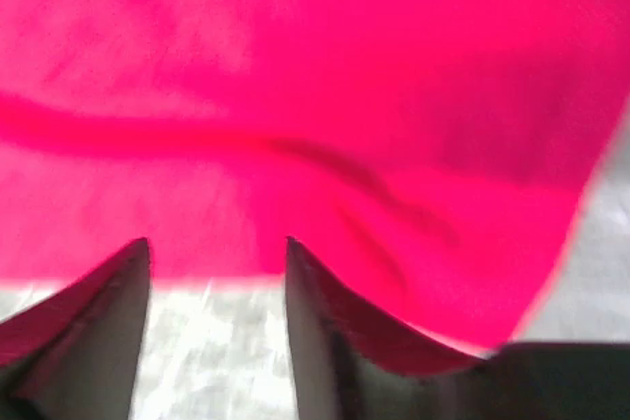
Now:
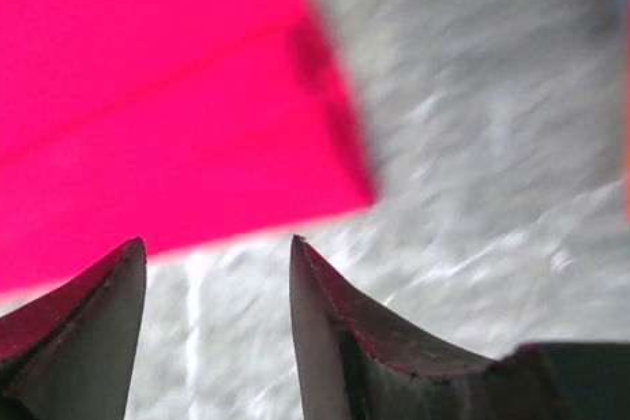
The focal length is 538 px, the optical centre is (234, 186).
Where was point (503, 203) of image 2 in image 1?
out of view
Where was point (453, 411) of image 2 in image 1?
on the gripper
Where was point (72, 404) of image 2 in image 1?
on the gripper
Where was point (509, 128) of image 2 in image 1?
out of view
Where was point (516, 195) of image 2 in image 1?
out of view
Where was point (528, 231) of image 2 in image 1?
out of view
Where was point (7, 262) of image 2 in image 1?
out of view
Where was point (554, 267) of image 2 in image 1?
out of view
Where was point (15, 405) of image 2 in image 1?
on the gripper
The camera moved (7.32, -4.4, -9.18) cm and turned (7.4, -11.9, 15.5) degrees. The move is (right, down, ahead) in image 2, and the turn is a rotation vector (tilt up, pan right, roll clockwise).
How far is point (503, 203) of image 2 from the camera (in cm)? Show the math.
Same point in image 1: out of view, so can't triangulate
Depth ≈ 20.9 cm
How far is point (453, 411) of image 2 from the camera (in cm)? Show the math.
Same point in image 1: it moves with the camera, so can't triangulate
Depth ≈ 4.5 cm
